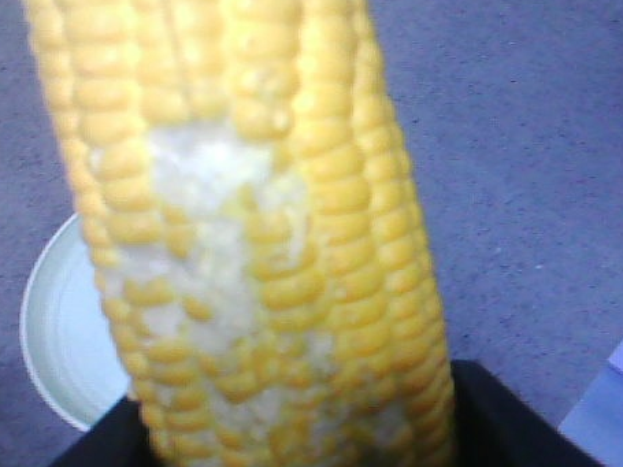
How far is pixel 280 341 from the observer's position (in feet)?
0.310

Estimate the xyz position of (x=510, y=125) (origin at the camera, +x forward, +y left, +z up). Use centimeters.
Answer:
(53.4, -15.6, 8.5)

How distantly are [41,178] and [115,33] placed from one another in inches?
18.69

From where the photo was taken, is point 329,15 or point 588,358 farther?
point 588,358

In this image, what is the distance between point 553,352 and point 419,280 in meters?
0.370

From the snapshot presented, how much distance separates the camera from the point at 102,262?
97mm

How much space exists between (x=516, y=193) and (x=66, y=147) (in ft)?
1.465

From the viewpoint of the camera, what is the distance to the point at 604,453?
48.43 inches

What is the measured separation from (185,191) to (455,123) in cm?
47.3

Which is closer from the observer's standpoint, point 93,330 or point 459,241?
point 93,330

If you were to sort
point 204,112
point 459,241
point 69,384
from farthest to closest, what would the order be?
point 459,241
point 69,384
point 204,112

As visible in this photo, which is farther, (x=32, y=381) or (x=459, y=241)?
(x=459, y=241)

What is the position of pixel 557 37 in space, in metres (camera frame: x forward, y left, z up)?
(0.581, -0.210, 0.166)

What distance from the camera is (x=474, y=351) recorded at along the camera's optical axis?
43.7 cm

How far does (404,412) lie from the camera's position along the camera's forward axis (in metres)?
0.100

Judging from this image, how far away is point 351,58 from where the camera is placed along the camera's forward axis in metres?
0.092

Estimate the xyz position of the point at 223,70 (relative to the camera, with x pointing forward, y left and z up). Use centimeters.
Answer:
(8.6, 1.1, 2.1)

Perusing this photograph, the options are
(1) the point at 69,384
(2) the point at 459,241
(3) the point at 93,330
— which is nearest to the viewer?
(1) the point at 69,384

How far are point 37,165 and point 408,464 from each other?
1.620 ft

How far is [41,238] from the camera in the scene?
0.493 meters

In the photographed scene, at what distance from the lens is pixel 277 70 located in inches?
3.44

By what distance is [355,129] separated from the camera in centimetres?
9.3

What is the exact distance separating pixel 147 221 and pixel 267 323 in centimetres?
2.2
